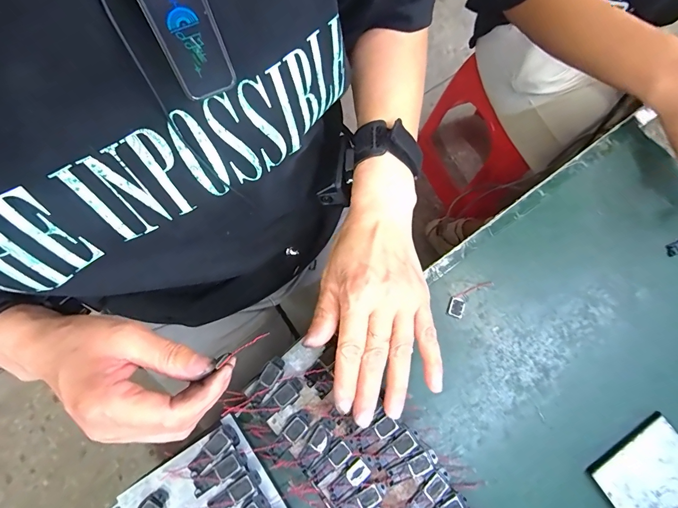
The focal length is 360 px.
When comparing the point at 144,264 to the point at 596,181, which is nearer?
the point at 144,264

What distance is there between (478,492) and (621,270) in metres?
0.234

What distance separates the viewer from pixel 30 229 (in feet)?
0.617

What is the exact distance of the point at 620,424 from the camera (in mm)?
298

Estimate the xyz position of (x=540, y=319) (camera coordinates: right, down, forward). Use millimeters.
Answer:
(179, 58, 322)

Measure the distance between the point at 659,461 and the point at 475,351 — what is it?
0.160 meters

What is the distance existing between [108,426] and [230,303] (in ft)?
0.707

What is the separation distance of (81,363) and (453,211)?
2.889 ft

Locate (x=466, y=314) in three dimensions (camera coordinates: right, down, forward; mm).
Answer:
(113, 53, 320)

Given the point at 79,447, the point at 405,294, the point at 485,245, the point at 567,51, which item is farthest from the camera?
the point at 79,447

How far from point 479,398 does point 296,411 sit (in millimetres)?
154

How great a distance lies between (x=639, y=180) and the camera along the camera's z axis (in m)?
0.362

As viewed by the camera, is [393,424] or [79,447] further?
[79,447]

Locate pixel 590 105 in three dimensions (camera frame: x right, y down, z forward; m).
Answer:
(0.427, -0.252, 0.613)

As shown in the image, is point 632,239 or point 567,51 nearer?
point 632,239

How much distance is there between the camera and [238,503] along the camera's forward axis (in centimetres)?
25.9

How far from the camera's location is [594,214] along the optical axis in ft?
1.155

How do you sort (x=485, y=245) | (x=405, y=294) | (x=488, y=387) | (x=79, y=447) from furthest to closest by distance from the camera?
1. (x=79, y=447)
2. (x=485, y=245)
3. (x=488, y=387)
4. (x=405, y=294)

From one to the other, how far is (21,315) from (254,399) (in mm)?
169

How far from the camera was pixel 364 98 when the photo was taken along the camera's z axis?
0.331 m

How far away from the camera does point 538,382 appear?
1.004 feet

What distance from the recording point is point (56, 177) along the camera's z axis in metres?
0.181

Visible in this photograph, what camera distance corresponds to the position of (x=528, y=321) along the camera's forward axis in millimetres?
320
